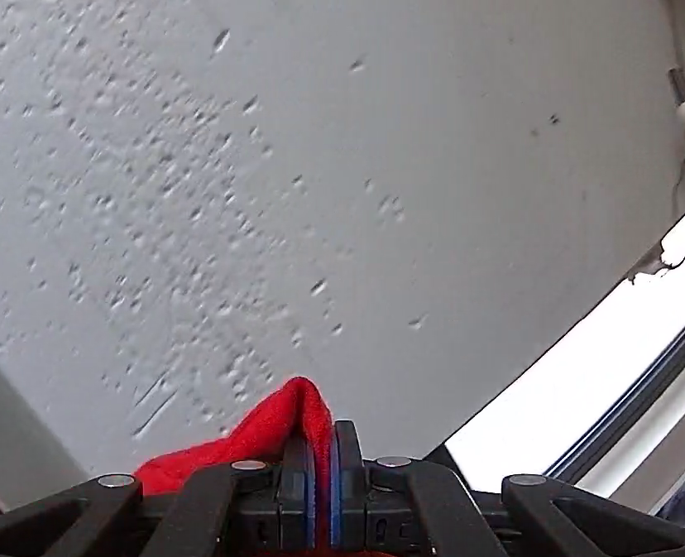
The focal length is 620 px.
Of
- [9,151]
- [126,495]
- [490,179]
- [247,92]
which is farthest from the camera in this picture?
[490,179]

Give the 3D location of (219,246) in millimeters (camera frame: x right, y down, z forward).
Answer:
(-185, -49, 918)

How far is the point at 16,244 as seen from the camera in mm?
800

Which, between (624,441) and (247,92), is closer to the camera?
(247,92)

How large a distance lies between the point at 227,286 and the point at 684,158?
1.106m

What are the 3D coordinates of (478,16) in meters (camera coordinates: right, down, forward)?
(0.248, -0.474, 1.028)

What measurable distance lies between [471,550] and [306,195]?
2.964 ft

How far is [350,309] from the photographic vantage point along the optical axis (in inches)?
40.03

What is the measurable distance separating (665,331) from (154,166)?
4.644 ft

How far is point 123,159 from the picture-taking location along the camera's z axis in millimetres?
844

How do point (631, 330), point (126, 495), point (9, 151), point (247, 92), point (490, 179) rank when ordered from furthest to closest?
1. point (631, 330)
2. point (490, 179)
3. point (247, 92)
4. point (9, 151)
5. point (126, 495)

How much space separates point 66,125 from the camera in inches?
31.69

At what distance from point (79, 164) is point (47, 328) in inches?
9.69

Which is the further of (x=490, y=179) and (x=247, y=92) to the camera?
(x=490, y=179)

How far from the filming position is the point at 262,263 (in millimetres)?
948

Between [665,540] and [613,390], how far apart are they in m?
1.613

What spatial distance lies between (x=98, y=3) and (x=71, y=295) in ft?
1.424

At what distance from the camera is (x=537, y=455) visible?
4.705 ft

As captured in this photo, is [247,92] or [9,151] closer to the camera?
[9,151]

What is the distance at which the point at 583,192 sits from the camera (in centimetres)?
117.9

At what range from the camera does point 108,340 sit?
0.873m

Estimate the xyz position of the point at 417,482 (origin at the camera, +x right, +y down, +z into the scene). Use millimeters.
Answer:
(13, 35, 100)

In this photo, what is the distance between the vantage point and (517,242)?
113.0cm
